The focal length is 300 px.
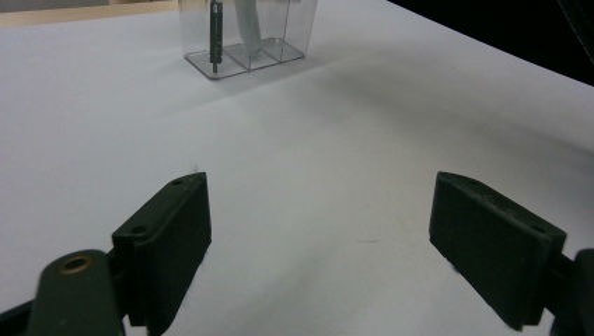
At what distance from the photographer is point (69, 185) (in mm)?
178

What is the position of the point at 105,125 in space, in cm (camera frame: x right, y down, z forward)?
(-13.8, -3.1, 21.9)

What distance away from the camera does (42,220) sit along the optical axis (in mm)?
159

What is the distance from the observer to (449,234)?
0.092m

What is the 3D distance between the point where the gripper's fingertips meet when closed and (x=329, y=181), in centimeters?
10.6

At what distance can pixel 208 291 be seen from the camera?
0.148 metres

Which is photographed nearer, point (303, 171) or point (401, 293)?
point (401, 293)

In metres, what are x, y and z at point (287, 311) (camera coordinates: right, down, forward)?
(-0.004, 0.070, 0.147)

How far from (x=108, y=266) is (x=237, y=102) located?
0.221m

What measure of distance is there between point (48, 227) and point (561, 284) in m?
0.208

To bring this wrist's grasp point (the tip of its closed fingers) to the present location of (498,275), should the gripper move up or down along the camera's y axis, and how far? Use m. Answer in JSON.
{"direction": "down", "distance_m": 0.020}

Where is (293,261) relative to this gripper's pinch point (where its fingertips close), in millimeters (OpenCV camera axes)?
(-12, 45, 55)

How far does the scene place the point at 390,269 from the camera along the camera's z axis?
0.174 metres

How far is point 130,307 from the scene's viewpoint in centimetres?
6.5

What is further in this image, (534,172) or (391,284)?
(534,172)

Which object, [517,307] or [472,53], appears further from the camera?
[472,53]

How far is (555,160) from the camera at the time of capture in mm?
286

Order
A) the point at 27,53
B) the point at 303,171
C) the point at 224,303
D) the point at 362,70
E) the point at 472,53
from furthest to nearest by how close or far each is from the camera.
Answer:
the point at 472,53
the point at 362,70
the point at 27,53
the point at 303,171
the point at 224,303

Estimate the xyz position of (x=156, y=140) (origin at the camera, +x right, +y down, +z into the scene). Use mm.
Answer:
(-100, -19, 217)

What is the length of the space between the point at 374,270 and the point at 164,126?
0.179 meters

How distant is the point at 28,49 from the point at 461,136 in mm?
410

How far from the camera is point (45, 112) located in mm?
219

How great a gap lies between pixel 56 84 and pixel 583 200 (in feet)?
1.453

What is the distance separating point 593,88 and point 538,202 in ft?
1.124

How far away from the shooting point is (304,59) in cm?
35.3

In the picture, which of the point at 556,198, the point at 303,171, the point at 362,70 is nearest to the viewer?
the point at 303,171

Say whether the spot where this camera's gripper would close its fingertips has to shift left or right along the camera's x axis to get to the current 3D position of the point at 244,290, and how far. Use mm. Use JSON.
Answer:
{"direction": "left", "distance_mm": 36}
